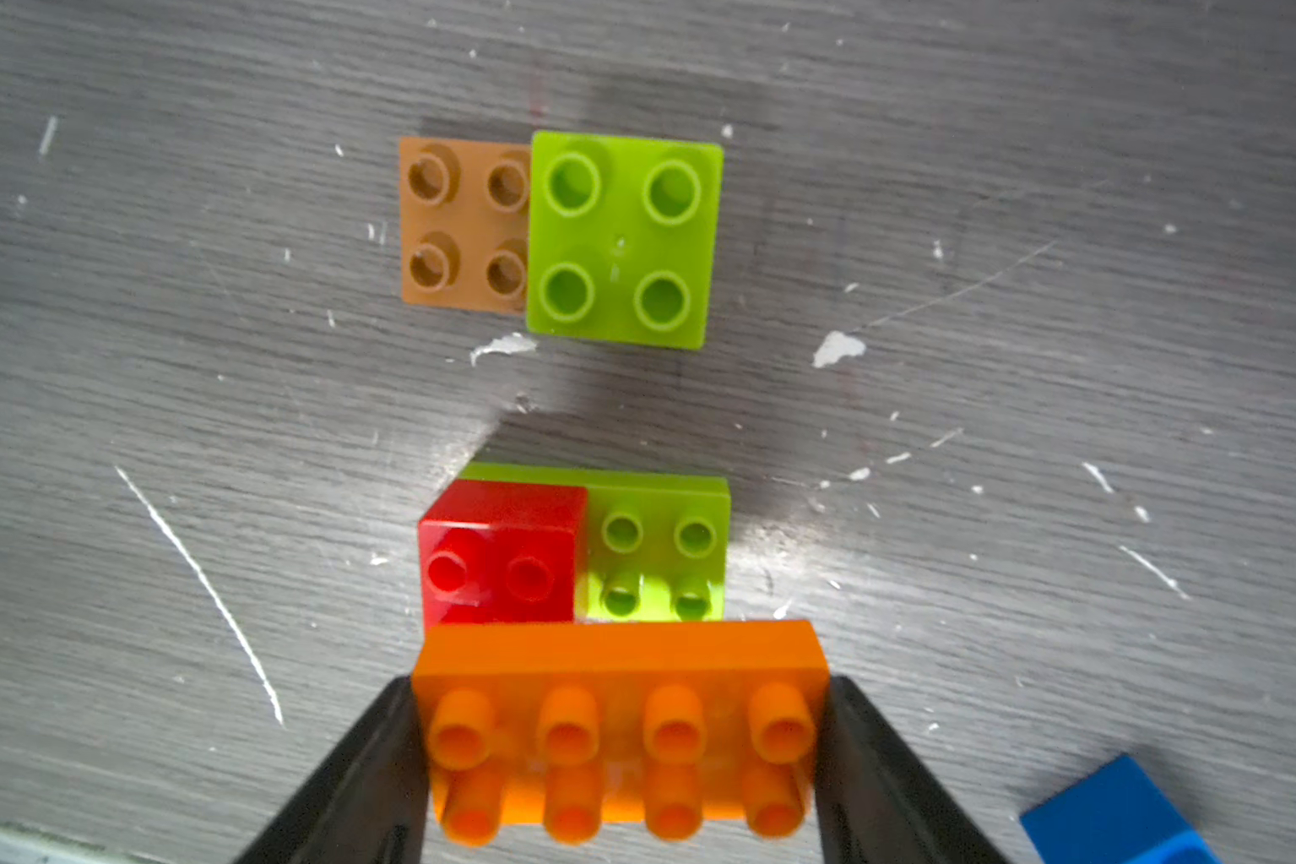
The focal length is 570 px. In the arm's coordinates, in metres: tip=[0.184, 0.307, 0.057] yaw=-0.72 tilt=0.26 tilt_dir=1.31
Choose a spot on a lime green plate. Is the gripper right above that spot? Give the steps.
Lime green plate: at (658, 547)
Going straight down, the gripper lands at: (644, 703)
Offset right in the image: about -0.001 m
Offset up in the image: about 0.010 m
Image right, in the arm's axes = (cos(yaw), sin(yaw)) = (cos(-0.72), sin(-0.72)) = (0.752, -0.659)
Image up, in the arm's axes = (-sin(yaw), cos(yaw)) = (0.659, 0.752)
Move = offset right * image right + offset up * image up = -0.001 * (0.752, -0.659) + 0.010 * (0.659, 0.752) = (0.006, 0.008) m
New position = tip + move = (0.184, 0.307) + (0.006, 0.008) = (0.190, 0.315) m
Distance to move = sqrt(0.006^2 + 0.008^2) = 0.010 m
Lined up (within 0.02 m)? 0.010 < 0.02, so yes
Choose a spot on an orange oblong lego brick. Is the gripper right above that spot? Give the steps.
Orange oblong lego brick: at (616, 733)
Going straight down, the gripper lands at: (644, 703)
Offset right in the image: about -0.004 m
Offset up in the image: about 0.002 m
Image right, in the arm's axes = (cos(yaw), sin(yaw)) = (cos(-0.72), sin(-0.72)) = (0.752, -0.659)
Image up, in the arm's axes = (-sin(yaw), cos(yaw)) = (0.659, 0.752)
Move = offset right * image right + offset up * image up = -0.004 * (0.752, -0.659) + 0.002 * (0.659, 0.752) = (-0.002, 0.004) m
New position = tip + move = (0.184, 0.307) + (-0.002, 0.004) = (0.182, 0.311) m
Distance to move = sqrt((-0.002)^2 + 0.004^2) = 0.004 m
Lined up (within 0.02 m)? 0.004 < 0.02, so yes
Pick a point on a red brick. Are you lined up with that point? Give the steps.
Red brick: at (498, 551)
Going straight down, the gripper lands at: (644, 703)
Offset right in the image: about -0.031 m
Offset up in the image: about 0.015 m
Image right, in the arm's axes = (cos(yaw), sin(yaw)) = (cos(-0.72), sin(-0.72)) = (0.752, -0.659)
Image up, in the arm's axes = (-sin(yaw), cos(yaw)) = (0.659, 0.752)
Move = offset right * image right + offset up * image up = -0.031 * (0.752, -0.659) + 0.015 * (0.659, 0.752) = (-0.013, 0.032) m
New position = tip + move = (0.184, 0.307) + (-0.013, 0.032) = (0.171, 0.339) m
Distance to move = sqrt((-0.013)^2 + 0.032^2) = 0.035 m
Lined up (within 0.02 m)? 0.035 >= 0.02, so no
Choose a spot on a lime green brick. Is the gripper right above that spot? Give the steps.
Lime green brick: at (620, 239)
Going straight down, the gripper lands at: (644, 703)
Offset right in the image: about -0.006 m
Offset up in the image: about 0.071 m
Image right, in the arm's axes = (cos(yaw), sin(yaw)) = (cos(-0.72), sin(-0.72)) = (0.752, -0.659)
Image up, in the arm's axes = (-sin(yaw), cos(yaw)) = (0.659, 0.752)
Move = offset right * image right + offset up * image up = -0.006 * (0.752, -0.659) + 0.071 * (0.659, 0.752) = (0.042, 0.057) m
New position = tip + move = (0.184, 0.307) + (0.042, 0.057) = (0.226, 0.364) m
Distance to move = sqrt(0.042^2 + 0.057^2) = 0.071 m
Lined up (within 0.02 m)? 0.071 >= 0.02, so no
